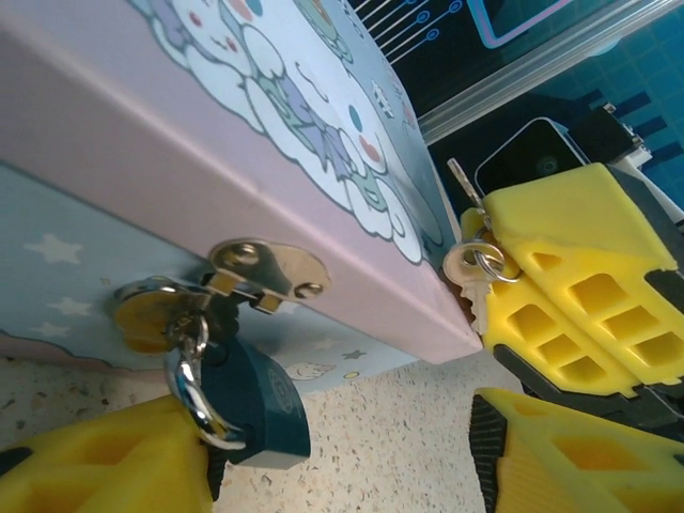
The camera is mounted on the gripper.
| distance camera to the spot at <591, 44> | 61.6 cm |
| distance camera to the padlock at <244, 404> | 7.7 cm |
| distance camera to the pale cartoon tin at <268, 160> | 5.5 cm |
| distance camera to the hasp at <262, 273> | 6.3 cm |
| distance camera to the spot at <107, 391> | 9.9 cm |
